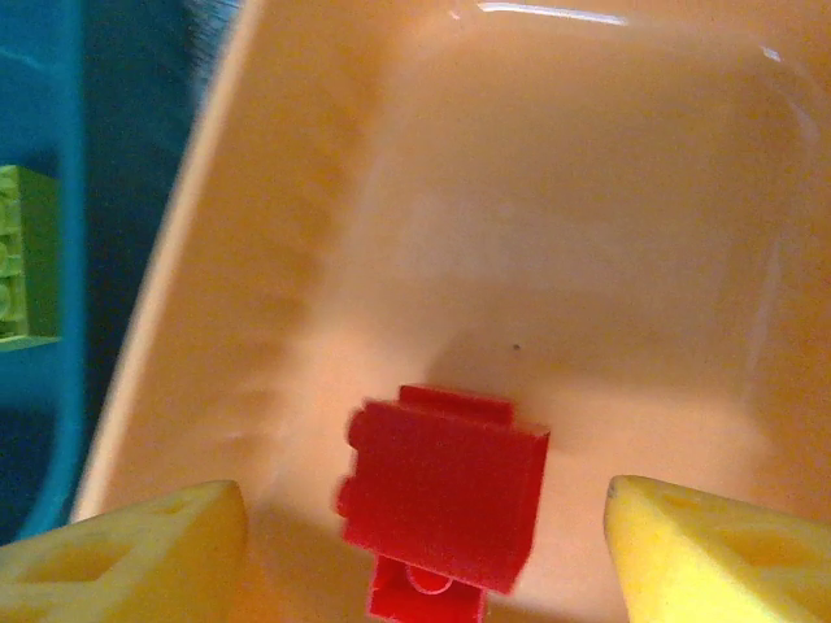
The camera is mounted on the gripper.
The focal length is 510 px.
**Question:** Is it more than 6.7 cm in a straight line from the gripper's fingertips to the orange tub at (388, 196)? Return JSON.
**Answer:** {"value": true}

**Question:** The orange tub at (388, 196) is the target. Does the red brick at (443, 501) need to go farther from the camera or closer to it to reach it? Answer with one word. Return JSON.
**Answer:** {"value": "farther"}

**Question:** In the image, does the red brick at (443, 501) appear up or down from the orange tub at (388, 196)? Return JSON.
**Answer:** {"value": "down"}

